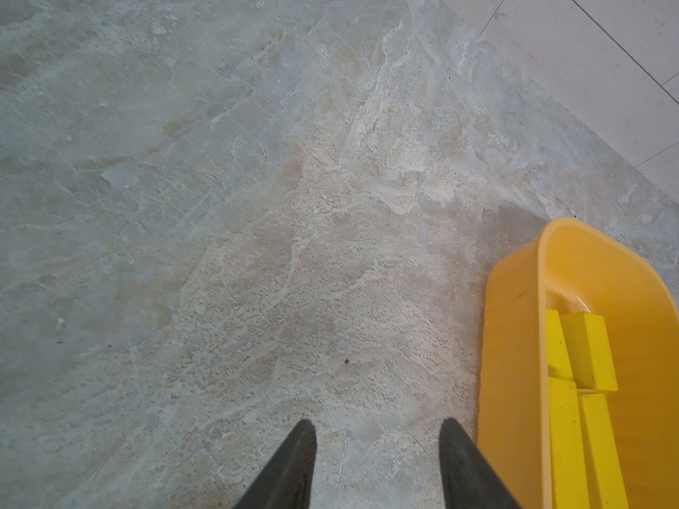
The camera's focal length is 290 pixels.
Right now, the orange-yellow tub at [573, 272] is 24.4cm from the gripper tips.
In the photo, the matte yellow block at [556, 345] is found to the right of the gripper.
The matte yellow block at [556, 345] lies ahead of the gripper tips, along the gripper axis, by 11.6cm.
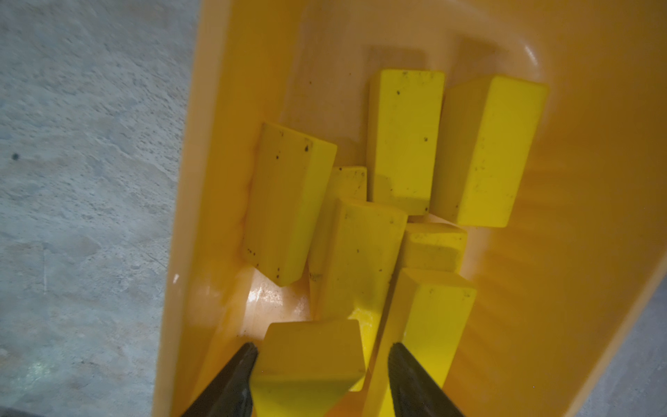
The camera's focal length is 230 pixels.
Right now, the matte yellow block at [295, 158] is 7.3cm from the gripper tips.
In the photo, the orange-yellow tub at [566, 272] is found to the right of the gripper.
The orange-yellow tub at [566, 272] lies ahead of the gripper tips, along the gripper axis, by 2.1cm.
